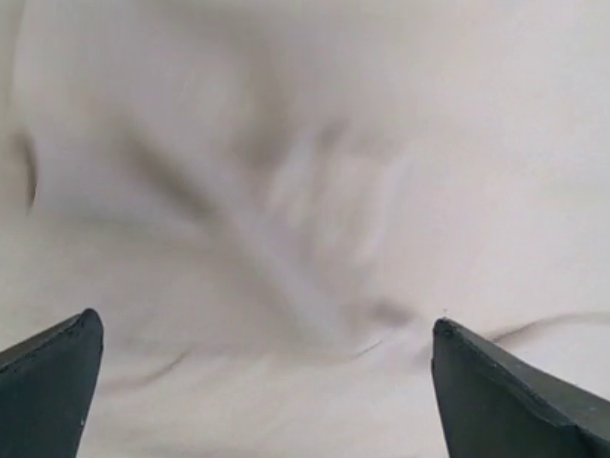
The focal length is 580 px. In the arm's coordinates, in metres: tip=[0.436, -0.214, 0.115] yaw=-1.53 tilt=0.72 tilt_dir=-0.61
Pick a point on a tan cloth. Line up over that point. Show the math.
Tan cloth: at (307, 130)
Spot straight below the gripper: (157, 231)
Error right in the picture: about 0.068 m
Error up in the picture: about 0.037 m
Picture right, in the arm's axes = (cos(yaw), sin(yaw)) = (cos(-1.53), sin(-1.53)) = (0.041, -0.999)
Picture up, in the arm's axes = (-sin(yaw), cos(yaw)) = (0.999, 0.041)
Move = error right * picture right + error up * picture up = 0.068 * (0.041, -0.999) + 0.037 * (0.999, 0.041) = (0.040, -0.066) m
Goal = tip + move = (0.436, -0.214) + (0.040, -0.066) = (0.476, -0.280) m
Length of the move = sqrt(0.040^2 + (-0.066)^2) = 0.077 m
Lined up before moving (within 0.02 m)? 0.077 >= 0.02, so no
